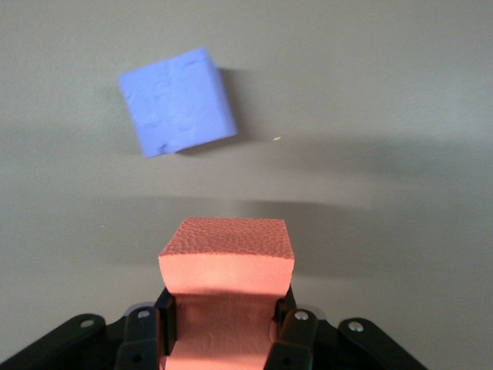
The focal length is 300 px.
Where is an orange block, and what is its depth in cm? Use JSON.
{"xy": [227, 255], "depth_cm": 13.4}
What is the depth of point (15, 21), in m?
0.248
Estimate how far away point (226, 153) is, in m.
0.261
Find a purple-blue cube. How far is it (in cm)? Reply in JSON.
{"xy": [179, 102], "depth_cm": 19.7}
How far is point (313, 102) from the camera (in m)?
0.249
